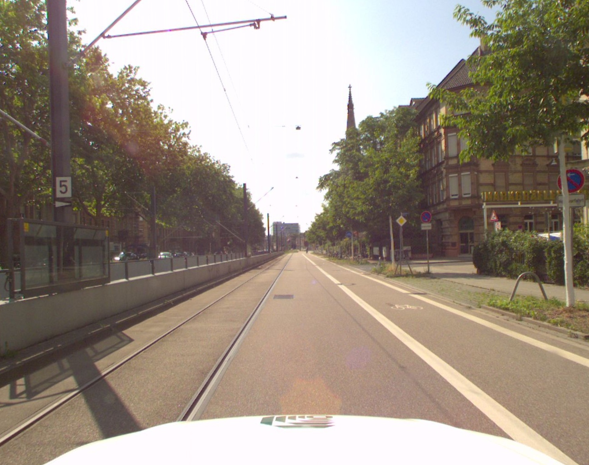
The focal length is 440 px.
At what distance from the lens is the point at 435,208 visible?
45.6m

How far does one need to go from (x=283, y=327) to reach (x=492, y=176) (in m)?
37.4

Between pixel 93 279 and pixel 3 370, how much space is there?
353cm

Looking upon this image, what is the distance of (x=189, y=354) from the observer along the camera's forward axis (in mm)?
6429

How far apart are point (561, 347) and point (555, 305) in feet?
10.7

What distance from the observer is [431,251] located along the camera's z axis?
138 feet

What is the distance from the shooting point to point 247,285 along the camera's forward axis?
1903cm

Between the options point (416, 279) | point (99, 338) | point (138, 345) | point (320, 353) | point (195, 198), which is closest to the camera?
point (320, 353)

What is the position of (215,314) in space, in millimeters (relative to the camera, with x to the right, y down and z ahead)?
(-1890, 1941, 10492)

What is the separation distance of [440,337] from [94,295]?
664 centimetres

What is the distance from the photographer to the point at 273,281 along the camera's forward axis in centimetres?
2081

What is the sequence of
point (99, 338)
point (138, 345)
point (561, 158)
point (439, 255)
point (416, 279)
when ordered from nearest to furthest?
point (138, 345)
point (99, 338)
point (561, 158)
point (416, 279)
point (439, 255)

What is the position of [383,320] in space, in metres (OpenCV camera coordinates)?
(1.86, 1.82, 9.20)

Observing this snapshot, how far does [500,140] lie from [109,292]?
336 inches

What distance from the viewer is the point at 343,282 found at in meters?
19.5

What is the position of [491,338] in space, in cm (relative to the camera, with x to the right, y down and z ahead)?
(322, 172, 721)

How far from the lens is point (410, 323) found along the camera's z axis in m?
8.84

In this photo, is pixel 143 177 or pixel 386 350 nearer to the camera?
pixel 386 350

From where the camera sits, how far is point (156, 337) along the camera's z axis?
7825mm

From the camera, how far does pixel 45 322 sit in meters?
7.02

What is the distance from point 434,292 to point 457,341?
7.79 meters

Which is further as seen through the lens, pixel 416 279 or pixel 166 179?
pixel 166 179

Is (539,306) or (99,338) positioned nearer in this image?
(99,338)
